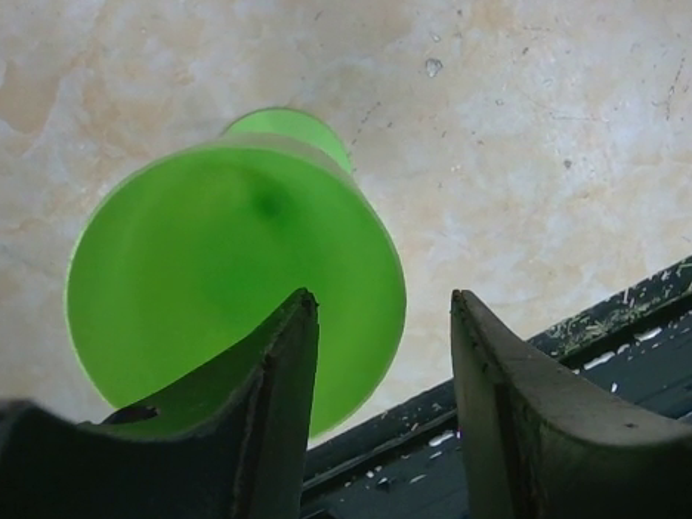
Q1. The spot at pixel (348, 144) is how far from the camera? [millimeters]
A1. 296 mm

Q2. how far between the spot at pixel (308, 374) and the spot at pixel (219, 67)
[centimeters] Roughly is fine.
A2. 19 cm

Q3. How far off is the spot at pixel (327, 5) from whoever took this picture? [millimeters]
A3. 274 mm

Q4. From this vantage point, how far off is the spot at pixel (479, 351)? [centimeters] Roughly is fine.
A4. 11 cm

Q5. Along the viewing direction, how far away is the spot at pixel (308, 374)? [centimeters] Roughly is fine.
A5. 14 cm

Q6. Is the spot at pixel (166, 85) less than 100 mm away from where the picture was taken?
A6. Nope

